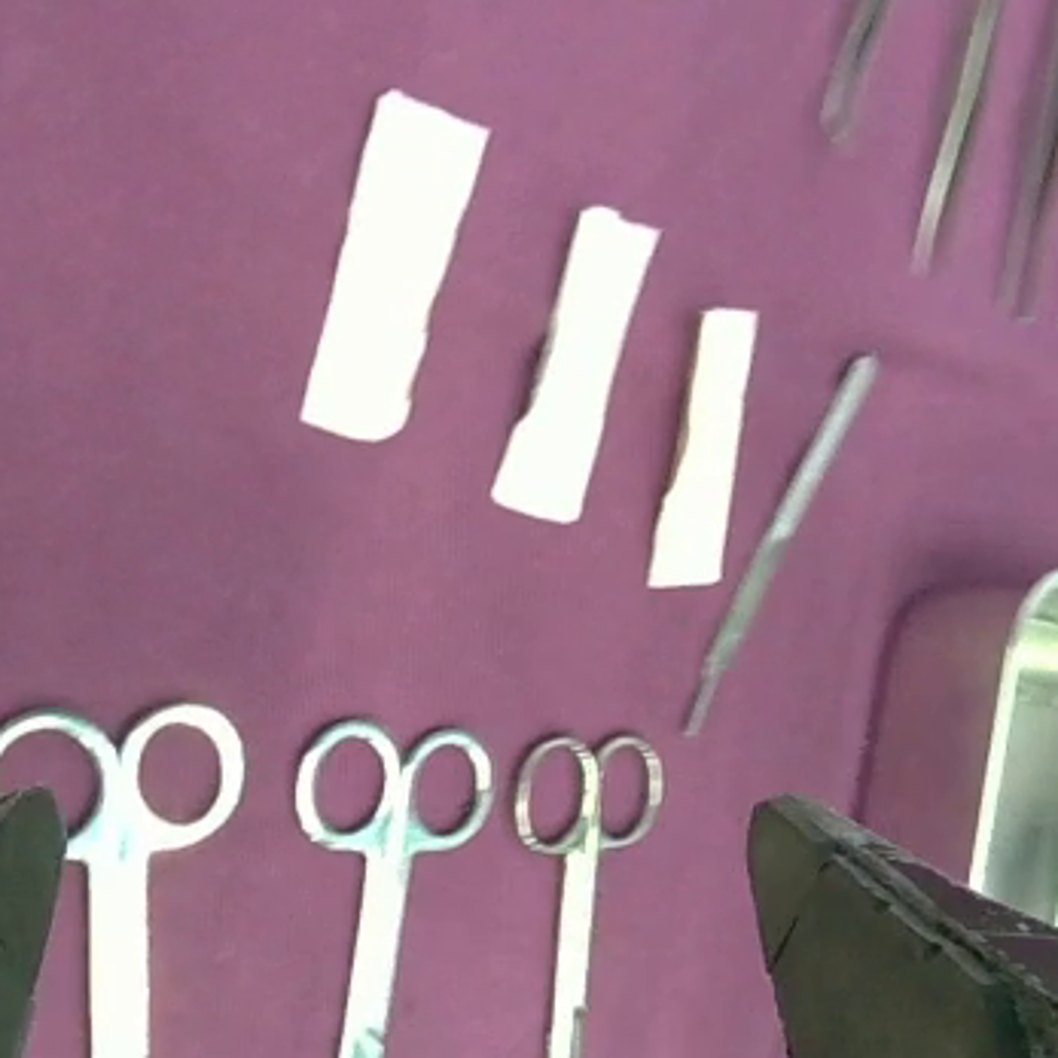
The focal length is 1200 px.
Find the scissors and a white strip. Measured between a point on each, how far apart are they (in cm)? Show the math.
Scissors: at (123, 830), depth ≈ 23.4 cm
White strip: at (422, 153), depth ≈ 25.4 cm
Difference in the image plane ≈ 15.4 cm
Depth difference = 25.4 - 23.4 = 2.0 cm
Total distance = √(difference in the image plane² + depth difference²) = √(15.4² + 2.0²) = 15.5 cm
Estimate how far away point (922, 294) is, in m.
0.36
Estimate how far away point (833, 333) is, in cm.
33.9
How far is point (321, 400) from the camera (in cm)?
24.9
